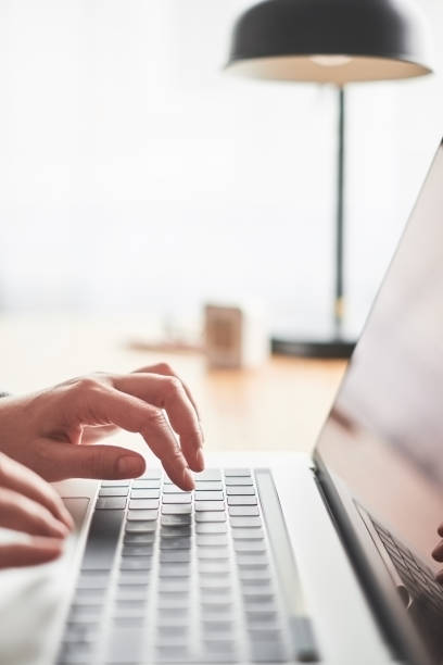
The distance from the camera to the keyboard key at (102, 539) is 32.4 in.
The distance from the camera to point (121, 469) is 34.5 in.
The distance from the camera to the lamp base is 59.1 in.
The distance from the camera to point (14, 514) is 30.6 in.
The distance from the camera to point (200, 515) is 34.5 in.
